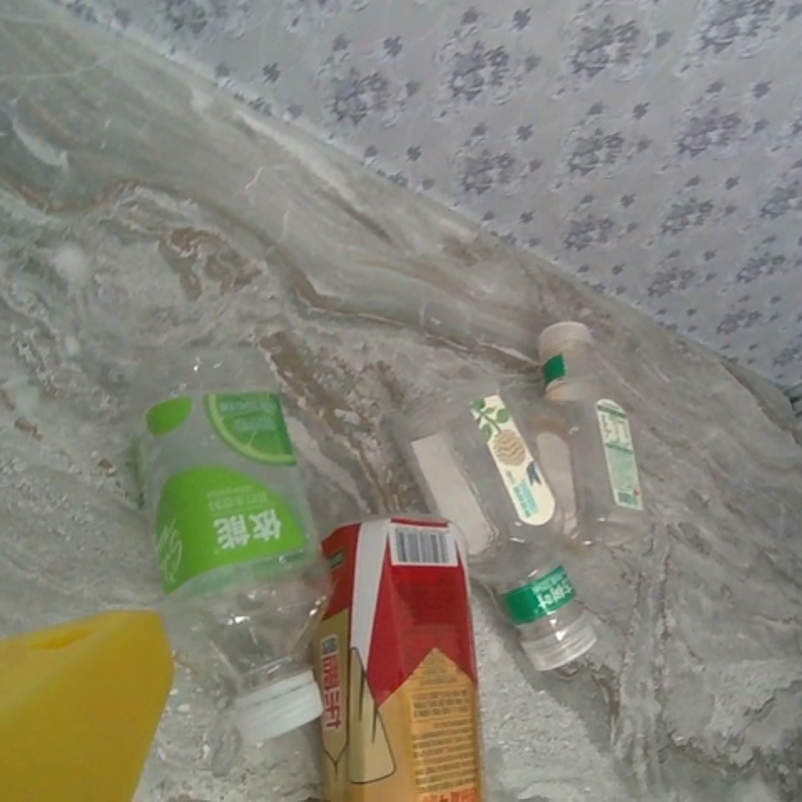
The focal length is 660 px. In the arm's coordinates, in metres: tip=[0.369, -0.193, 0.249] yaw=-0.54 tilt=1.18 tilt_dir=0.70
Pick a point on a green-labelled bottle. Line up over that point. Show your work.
Green-labelled bottle: pixel (223, 527)
Spot straight below the gripper: (103, 779)
Error right in the picture ≈ 0.004 m
Error up in the picture ≈ 0.082 m
Picture right, in the arm's axes = (cos(yaw), sin(yaw)) = (cos(-0.54), sin(-0.54)) = (0.858, -0.514)
Picture up, in the arm's axes = (-sin(yaw), cos(yaw)) = (0.514, 0.858)
Move = error right × picture right + error up × picture up = 0.004 × (0.858, -0.514) + 0.082 × (0.514, 0.858) = (0.046, 0.068) m
Goal = tip + move = (0.369, -0.193) + (0.046, 0.068) = (0.415, -0.125) m
Length of the move = √(0.046² + 0.068²) = 0.082 m
Lined up already (within 0.02 m)? 0.082 ≥ 0.02, so no
